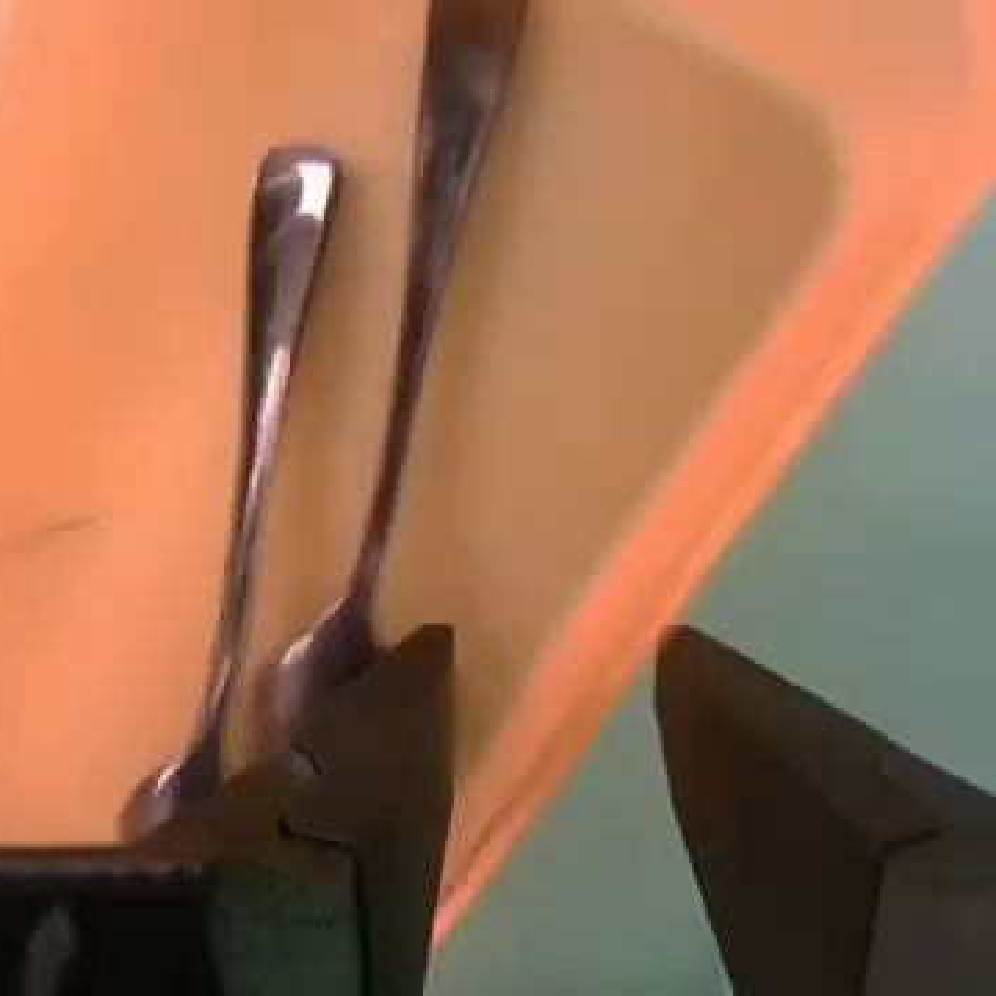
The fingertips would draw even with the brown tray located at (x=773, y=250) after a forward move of 0.07 meters.
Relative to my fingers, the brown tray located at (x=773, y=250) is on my right.
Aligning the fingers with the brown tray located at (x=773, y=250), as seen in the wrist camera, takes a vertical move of 0.04 meters up.
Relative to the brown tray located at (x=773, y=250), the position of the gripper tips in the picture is lower.
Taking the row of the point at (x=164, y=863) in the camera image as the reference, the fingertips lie above it.
